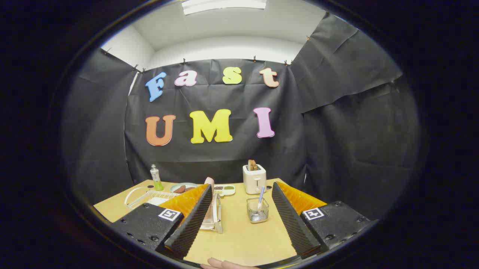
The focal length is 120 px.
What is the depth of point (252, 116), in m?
1.047
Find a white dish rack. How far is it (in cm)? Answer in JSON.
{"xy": [214, 218], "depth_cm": 29.7}
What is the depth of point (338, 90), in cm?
53.6
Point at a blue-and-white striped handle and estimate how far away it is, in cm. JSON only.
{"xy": [261, 197], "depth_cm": 43.1}
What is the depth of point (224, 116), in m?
1.006
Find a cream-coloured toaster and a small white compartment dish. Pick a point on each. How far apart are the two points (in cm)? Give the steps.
Cream-coloured toaster: pixel (254, 179), depth ~ 64.3 cm
Small white compartment dish: pixel (224, 189), depth ~ 71.2 cm
Offset in the image plane ~ 21.9 cm
Depth offset = 71.2 - 64.3 = 6.9 cm
Total distance = sqrt(offset in the image plane**2 + depth offset**2) = sqrt(21.9**2 + 6.9**2) = 23.0 cm
